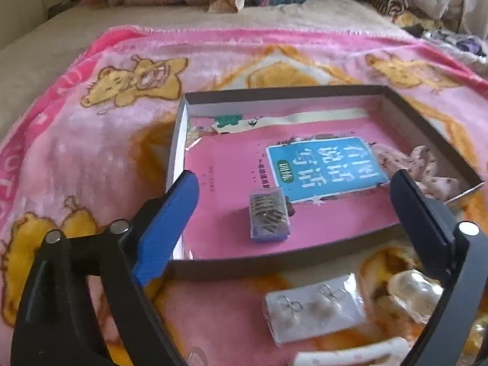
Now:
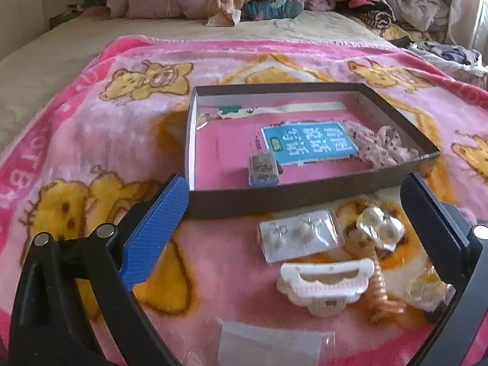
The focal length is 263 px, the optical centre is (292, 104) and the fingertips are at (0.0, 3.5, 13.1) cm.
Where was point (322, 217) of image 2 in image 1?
[346, 284]
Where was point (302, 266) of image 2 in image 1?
[321, 355]
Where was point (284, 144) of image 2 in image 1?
[296, 171]
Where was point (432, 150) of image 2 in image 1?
[476, 179]
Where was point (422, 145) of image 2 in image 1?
[461, 171]
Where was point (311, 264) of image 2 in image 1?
[332, 351]
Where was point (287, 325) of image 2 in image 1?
out of view
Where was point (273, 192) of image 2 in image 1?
[283, 254]
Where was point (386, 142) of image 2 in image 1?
[420, 169]
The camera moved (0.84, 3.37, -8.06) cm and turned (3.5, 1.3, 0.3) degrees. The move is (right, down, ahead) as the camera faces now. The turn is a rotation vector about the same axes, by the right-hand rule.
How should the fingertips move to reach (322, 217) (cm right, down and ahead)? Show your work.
Match in image 1: (346, 284)
Lens distortion: too large to triangulate
Depth by eye ≈ 22.5 cm
Right of the camera ≈ 2.8 cm
Down from the camera ≈ 10.4 cm
Offset = (right, down, depth) − fingertips = (2.8, 10.4, 22.5) − (0.0, 3.5, 13.1) = (2.8, 6.9, 9.4) cm
If I closed now, would that point be between the fingertips? no
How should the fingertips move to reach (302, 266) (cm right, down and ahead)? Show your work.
Match in image 1: (321, 355)
Lens distortion: too large to triangulate
Depth by eye ≈ 17.3 cm
Right of the camera ≈ 0.8 cm
Down from the camera ≈ 12.3 cm
Offset = (right, down, depth) − fingertips = (0.8, 12.3, 17.3) − (0.0, 3.5, 13.1) = (0.8, 8.8, 4.2) cm
If I closed now, would that point be between the fingertips? no
